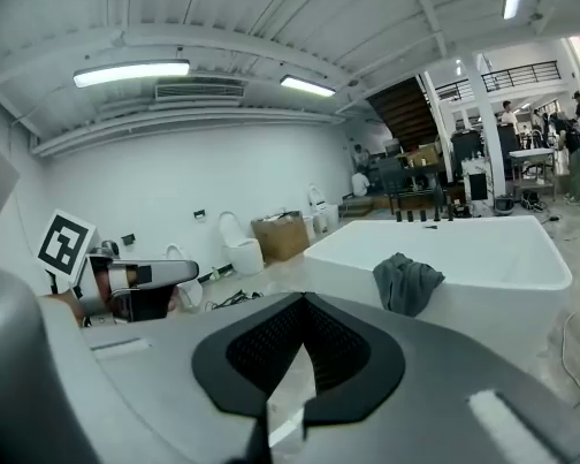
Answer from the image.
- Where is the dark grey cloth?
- Draped over the bathtub's edge
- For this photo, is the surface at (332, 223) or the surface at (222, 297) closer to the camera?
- the surface at (222, 297)
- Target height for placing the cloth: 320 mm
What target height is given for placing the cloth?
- The target height given for placing the cloth is 320 mm.
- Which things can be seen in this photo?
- Bathtub, grey cloth, toilets, cardboard box, ceiling lights, stairs, people, robot gripper
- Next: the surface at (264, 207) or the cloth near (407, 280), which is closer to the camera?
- the cloth near (407, 280)
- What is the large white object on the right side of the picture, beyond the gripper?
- It is a white bathtub.
